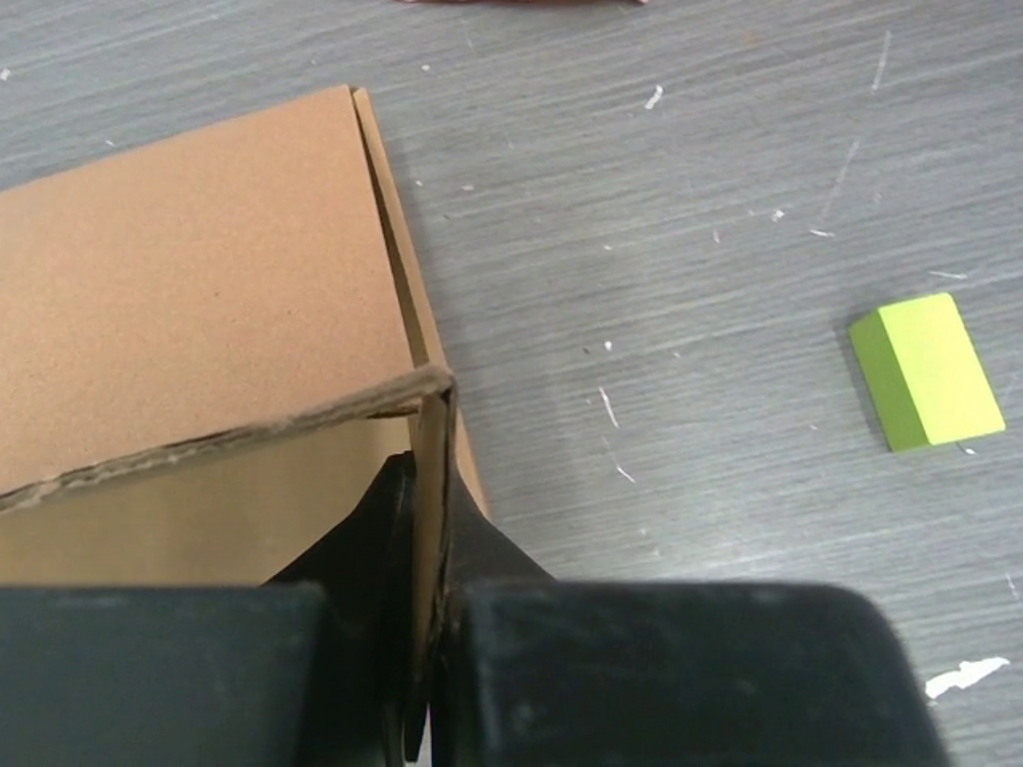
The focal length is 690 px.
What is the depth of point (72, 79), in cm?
34.0
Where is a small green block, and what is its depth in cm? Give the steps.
Location: (911, 342)
Endpoints: (899, 302), (949, 441)
Apparent size = √((949 - 899)² + (441 - 302)²) = 148 px
Physical size ≈ 5.0 cm
Depth = focal length · physical size / apparent size = 690 · 5.0 / 148 = 23.3 cm
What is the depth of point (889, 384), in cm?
24.3
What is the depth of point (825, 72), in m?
0.286
